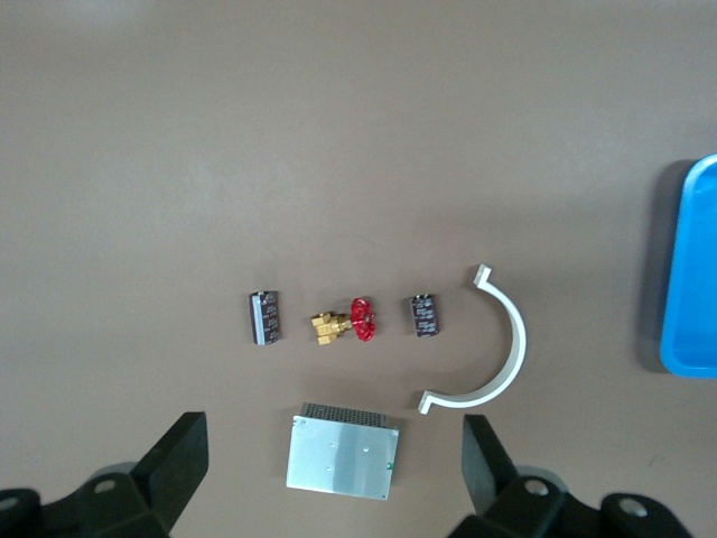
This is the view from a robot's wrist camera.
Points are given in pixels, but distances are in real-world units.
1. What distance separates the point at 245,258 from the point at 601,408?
49 centimetres
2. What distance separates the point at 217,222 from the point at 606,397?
54 centimetres
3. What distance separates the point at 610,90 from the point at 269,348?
51 centimetres
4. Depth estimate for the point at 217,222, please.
53 centimetres
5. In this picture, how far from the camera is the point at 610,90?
50 centimetres
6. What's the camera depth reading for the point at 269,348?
56 centimetres
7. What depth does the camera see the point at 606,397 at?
56 centimetres
